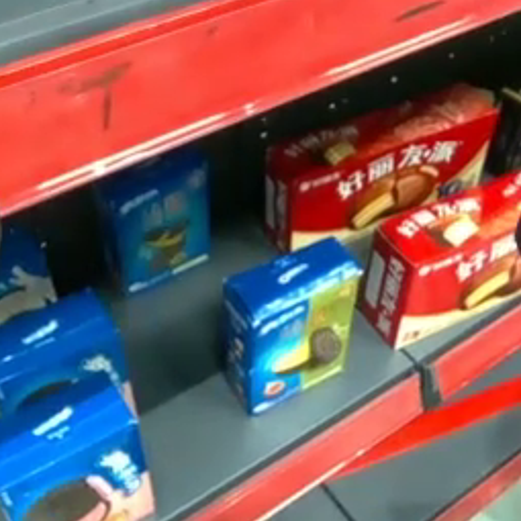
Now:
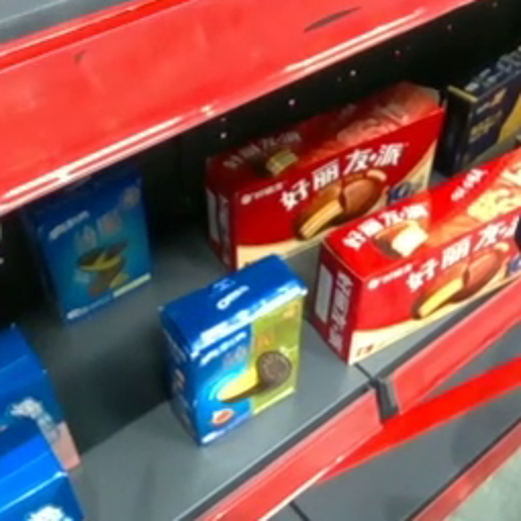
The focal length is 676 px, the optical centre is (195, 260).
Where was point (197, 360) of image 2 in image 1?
[257, 329]
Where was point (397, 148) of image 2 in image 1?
[451, 145]
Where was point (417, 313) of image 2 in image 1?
[464, 304]
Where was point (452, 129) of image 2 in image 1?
[505, 131]
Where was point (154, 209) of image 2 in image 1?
[215, 193]
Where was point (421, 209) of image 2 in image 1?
[473, 203]
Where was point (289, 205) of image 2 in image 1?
[344, 194]
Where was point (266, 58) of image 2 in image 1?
[363, 41]
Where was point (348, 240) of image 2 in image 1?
[401, 228]
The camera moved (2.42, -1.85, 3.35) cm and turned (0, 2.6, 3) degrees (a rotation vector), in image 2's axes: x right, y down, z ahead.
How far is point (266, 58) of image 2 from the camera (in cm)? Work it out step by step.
In image 1: (363, 41)
Lens distortion: small
Corrected for the turn = (363, 41) rotated by (0, -2.6, -3) degrees = (319, 36)
Shift in x = 319 - 266 = 53 px
Pixels from centre = 319 - 195 = 124 px
Depth = (focal length * move right - pixels from centre * move ahead) / shift = (676 * 2.42 - 124 * 3.35) / 53 = (1635.92 - 415.4) / 53 = 1220.52 / 53 = 23.0 cm
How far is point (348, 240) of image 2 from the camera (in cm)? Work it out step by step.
In image 1: (401, 228)
Lens distortion: small
Corrected for the turn = (401, 228) rotated by (0, -2.6, -3) degrees = (366, 219)
Shift in y = 219 - 240 = -21 px
Pixels from centre = 219 - 260 = -41 px
Depth = (focal length * move down - pixels from centre * move ahead) / shift = (676 * (-1.85) - (-41) * 3.35) / (-21) = (-1250.6 - (-137.35)) / (-21) = -1113.25 / (-21) = 53.0 cm
